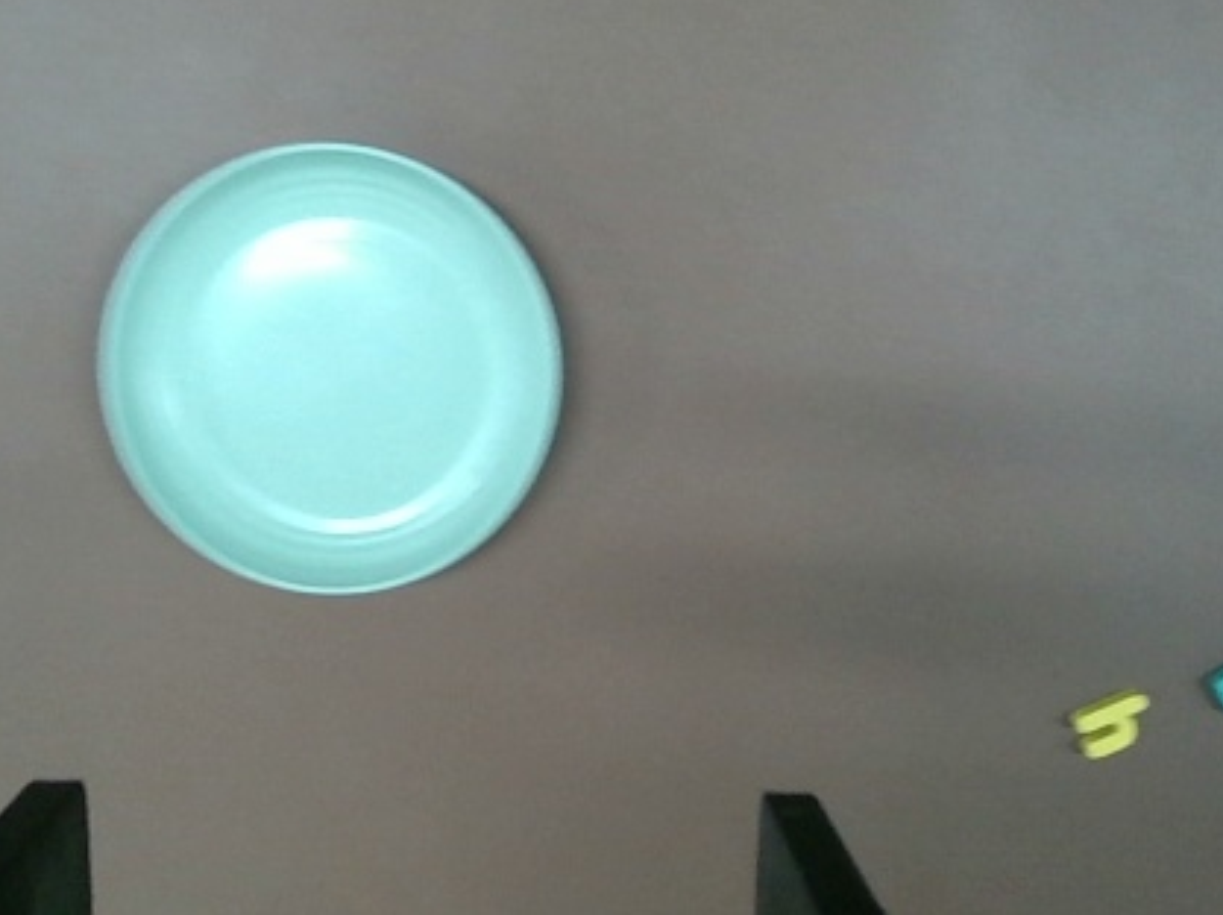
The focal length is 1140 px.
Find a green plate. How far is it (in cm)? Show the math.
Position in the image: (329, 344)
Edges: (101, 368), (561, 368)
Size in pixels = 561 - 101 = 460 px
Physical size ≈ 20.4 cm
Depth = focal length * physical size / size in pixels = 1140 * 20.4 / 460 = 50.6 cm
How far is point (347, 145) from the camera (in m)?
0.483
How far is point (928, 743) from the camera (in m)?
0.552
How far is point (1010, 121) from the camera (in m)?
0.506
